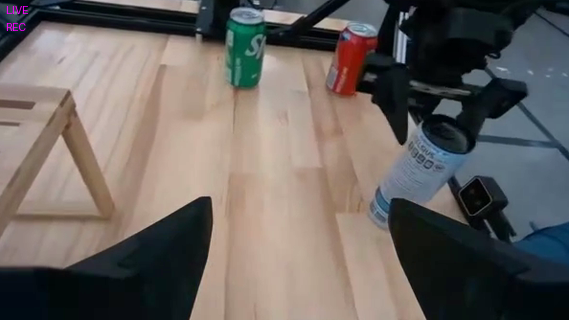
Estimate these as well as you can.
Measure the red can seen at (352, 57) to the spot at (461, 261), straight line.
Around 514 mm, point to point.
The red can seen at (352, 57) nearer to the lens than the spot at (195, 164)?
no
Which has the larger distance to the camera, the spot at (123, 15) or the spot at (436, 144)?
That would be the spot at (123, 15).
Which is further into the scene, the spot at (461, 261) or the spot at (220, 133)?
Farther: the spot at (220, 133)
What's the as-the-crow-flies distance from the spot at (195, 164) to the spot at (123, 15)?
Just about 451 mm.
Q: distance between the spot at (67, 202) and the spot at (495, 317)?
Somewhere around 416 mm.
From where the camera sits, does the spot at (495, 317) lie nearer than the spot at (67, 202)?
yes
